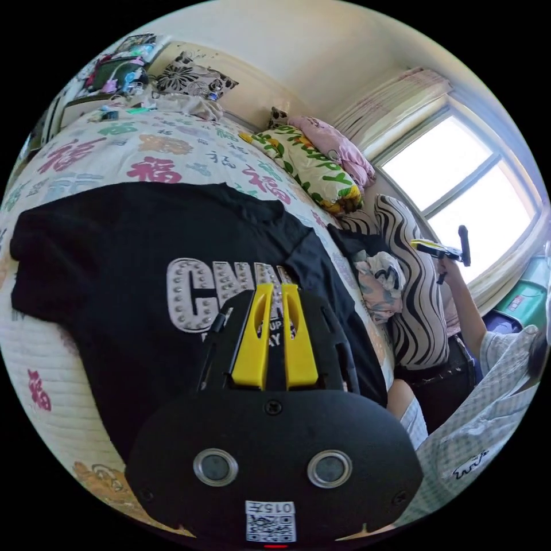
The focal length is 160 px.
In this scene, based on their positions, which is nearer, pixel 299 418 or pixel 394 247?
pixel 299 418

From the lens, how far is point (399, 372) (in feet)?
2.084

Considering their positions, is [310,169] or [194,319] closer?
[194,319]

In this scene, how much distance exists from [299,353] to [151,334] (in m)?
0.205

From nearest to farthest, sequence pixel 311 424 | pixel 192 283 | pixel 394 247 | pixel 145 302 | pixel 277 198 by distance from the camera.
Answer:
pixel 311 424 < pixel 145 302 < pixel 192 283 < pixel 277 198 < pixel 394 247

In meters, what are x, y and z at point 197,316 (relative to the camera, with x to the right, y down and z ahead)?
(-0.124, 0.055, 0.226)

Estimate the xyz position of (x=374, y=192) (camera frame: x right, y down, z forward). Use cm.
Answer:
(99.5, -91.0, 134.3)

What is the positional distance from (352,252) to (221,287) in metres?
0.772

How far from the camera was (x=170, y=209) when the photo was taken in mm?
274

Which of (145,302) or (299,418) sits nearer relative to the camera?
(299,418)

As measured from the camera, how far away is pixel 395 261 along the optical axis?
730 mm

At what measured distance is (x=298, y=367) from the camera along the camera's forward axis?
6.5 cm

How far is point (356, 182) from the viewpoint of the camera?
1159 millimetres

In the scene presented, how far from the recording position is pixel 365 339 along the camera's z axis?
0.483 metres

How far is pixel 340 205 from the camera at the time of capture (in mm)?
1242

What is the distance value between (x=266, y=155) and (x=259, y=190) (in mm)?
792

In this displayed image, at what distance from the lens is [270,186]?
668 mm

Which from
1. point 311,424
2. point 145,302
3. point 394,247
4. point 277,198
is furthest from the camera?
point 394,247

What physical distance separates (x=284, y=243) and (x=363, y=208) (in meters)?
1.282

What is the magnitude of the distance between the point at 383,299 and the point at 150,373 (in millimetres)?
908

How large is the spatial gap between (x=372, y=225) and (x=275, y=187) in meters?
0.888

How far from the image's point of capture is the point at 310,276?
45.0 centimetres

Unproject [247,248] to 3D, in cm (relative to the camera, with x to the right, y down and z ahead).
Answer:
(-7.0, -7.4, 36.3)
